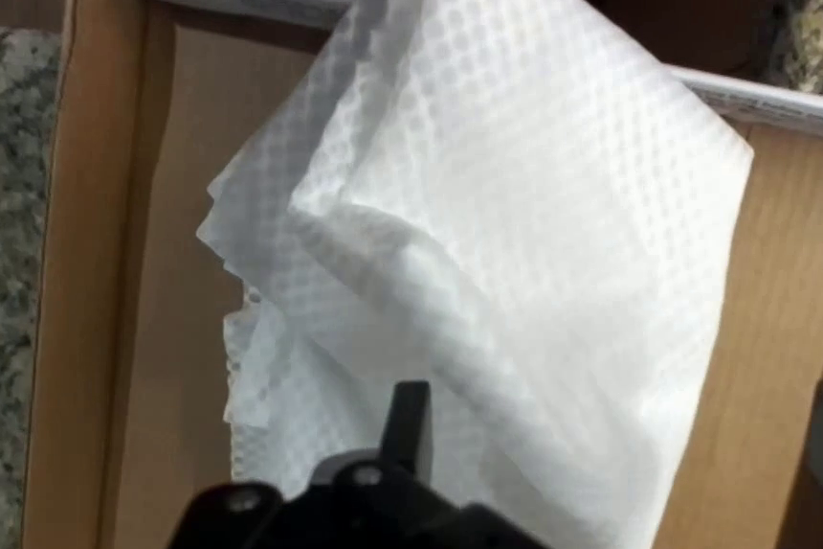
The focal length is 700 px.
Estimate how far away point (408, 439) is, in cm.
12.9
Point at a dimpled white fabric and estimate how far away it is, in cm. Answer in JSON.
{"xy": [538, 215], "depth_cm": 20.8}
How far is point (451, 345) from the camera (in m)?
0.201
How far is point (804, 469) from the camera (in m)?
0.298
